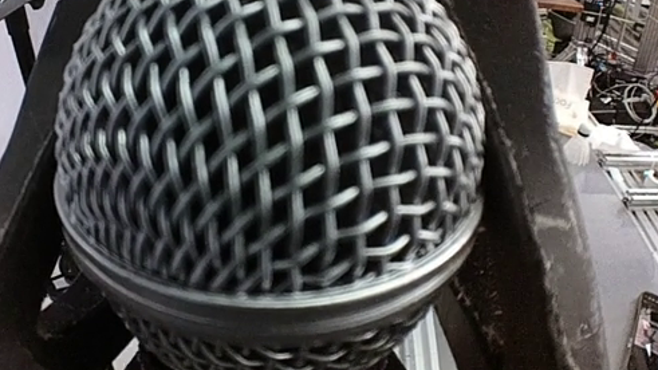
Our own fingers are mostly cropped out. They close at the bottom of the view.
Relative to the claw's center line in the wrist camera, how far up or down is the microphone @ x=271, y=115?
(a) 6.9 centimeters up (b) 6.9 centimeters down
(a) 6.9 centimeters up
